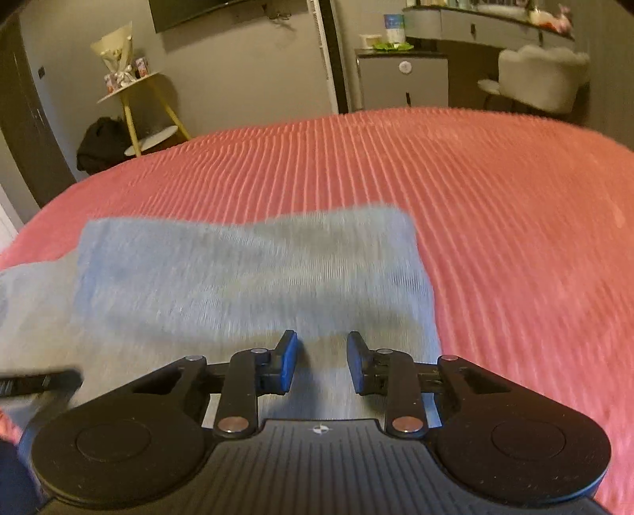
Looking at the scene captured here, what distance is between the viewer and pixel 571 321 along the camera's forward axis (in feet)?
0.51

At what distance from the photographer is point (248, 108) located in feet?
5.33

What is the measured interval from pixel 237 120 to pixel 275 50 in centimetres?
52.8

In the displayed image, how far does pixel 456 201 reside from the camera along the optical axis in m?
0.27

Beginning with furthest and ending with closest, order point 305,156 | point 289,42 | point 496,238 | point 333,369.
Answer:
point 289,42, point 305,156, point 496,238, point 333,369

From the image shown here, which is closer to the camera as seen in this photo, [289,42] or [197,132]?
[289,42]

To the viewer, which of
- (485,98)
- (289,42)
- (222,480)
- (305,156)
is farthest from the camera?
(289,42)

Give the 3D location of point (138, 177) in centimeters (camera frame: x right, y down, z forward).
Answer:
(-35.0, -18.3, 46.4)

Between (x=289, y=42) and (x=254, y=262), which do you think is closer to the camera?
(x=254, y=262)

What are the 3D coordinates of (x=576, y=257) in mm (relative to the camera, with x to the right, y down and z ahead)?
(230, -14, 193)

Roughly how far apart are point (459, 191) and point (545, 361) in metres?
0.20

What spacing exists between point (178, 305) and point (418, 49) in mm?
1494

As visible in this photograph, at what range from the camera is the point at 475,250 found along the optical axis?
21.8cm

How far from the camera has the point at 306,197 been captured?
0.30m

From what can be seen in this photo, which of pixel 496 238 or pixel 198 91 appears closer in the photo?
pixel 496 238

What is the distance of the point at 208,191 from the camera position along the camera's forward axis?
35.2cm

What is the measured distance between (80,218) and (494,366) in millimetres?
643

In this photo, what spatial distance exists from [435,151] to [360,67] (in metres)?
1.04

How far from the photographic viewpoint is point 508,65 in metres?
0.80

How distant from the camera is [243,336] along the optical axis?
0.15 metres

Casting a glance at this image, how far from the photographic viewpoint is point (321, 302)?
0.511 feet

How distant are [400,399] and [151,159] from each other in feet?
2.12

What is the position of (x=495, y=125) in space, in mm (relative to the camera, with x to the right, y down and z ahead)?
(302, -257, 404)
